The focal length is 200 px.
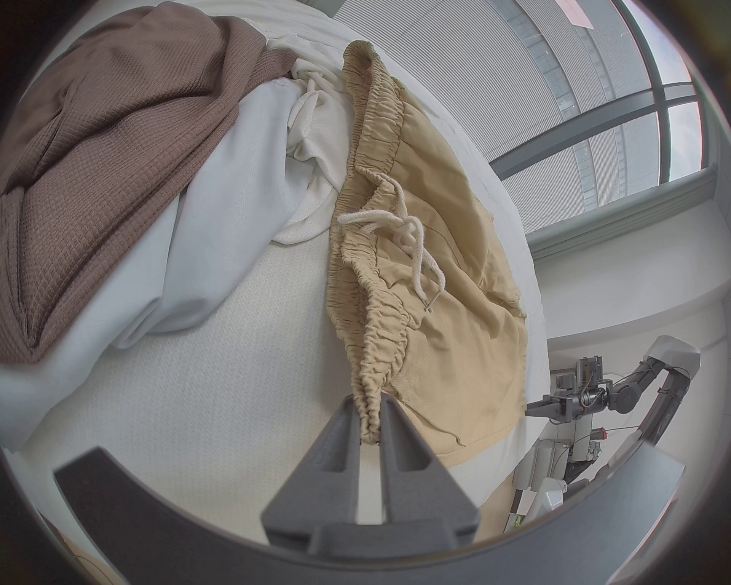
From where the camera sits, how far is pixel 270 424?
8.4 centimetres

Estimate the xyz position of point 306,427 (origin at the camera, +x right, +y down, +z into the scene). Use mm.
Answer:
(-32, 74, 94)

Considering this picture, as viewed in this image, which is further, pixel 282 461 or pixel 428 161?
pixel 428 161

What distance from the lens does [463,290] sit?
0.191 metres

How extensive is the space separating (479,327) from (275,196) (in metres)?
0.244

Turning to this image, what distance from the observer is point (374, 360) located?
0.080m

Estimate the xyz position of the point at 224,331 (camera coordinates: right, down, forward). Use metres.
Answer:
(-0.070, 0.019, 0.084)

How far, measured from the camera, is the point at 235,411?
76mm

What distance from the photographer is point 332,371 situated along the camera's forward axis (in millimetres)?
113

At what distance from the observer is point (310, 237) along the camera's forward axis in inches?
4.96

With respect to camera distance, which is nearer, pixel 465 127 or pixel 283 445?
pixel 283 445

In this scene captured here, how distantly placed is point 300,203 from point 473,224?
15.1cm

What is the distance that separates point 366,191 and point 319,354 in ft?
0.371

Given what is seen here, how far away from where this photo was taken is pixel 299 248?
0.122 m

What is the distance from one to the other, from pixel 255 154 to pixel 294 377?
12.6cm

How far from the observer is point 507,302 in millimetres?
277

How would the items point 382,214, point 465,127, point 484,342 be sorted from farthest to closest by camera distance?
point 465,127 > point 484,342 > point 382,214

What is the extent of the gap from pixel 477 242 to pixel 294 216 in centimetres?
17.1

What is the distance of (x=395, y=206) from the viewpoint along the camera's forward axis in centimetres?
12.8

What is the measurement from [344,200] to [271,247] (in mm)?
60

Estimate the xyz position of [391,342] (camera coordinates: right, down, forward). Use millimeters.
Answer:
(12, 23, 88)

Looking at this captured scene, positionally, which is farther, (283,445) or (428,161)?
(428,161)

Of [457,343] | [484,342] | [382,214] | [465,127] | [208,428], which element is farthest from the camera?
[465,127]
